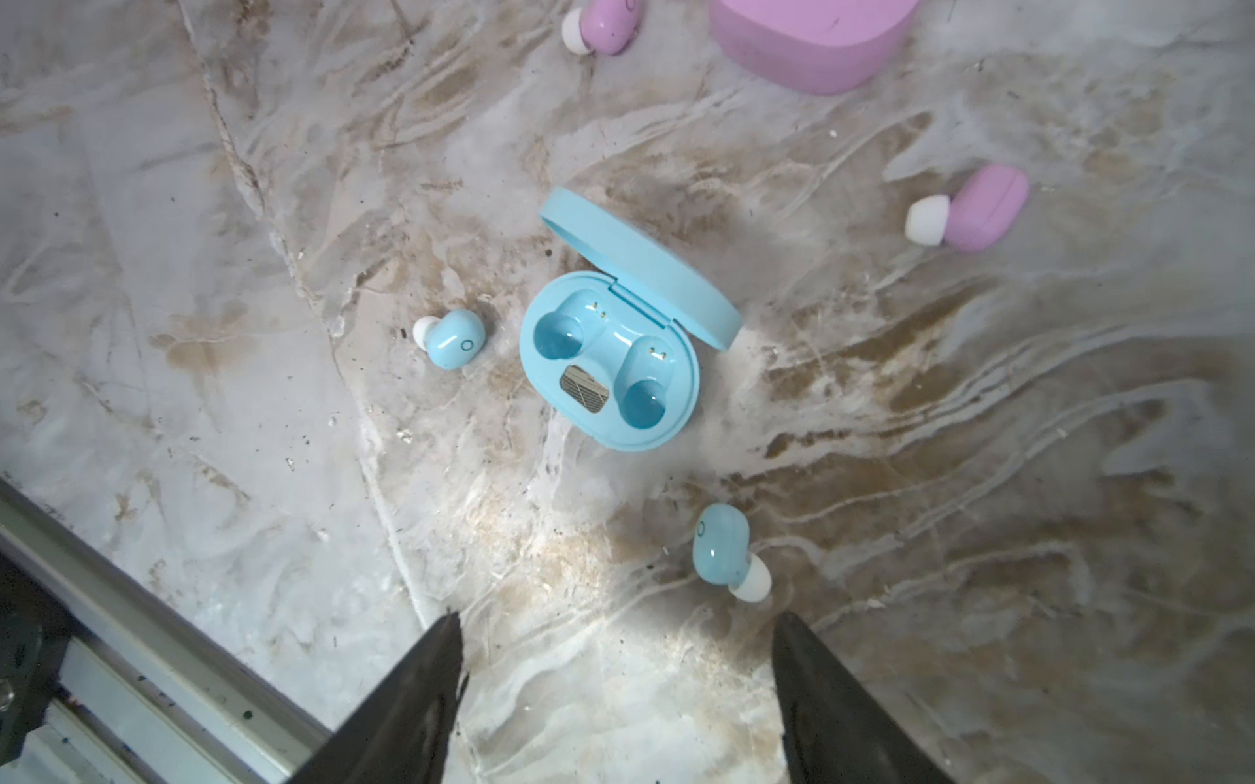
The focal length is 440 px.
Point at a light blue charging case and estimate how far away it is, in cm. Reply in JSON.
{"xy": [603, 341], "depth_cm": 13.1}
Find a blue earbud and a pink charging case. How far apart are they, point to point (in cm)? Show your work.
Blue earbud: pixel (451, 338), depth ≈ 14.9 cm
Pink charging case: pixel (812, 44), depth ≈ 11.6 cm
Gap in the image plane ≈ 12.8 cm
Depth gap = 14.9 - 11.6 = 3.3 cm
Straight-line distance = √(gap in the image plane² + depth gap²) = √(12.8² + 3.3²) = 13.2 cm
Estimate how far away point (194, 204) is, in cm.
20.1
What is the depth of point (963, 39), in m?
0.128
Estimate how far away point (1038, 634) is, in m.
0.117
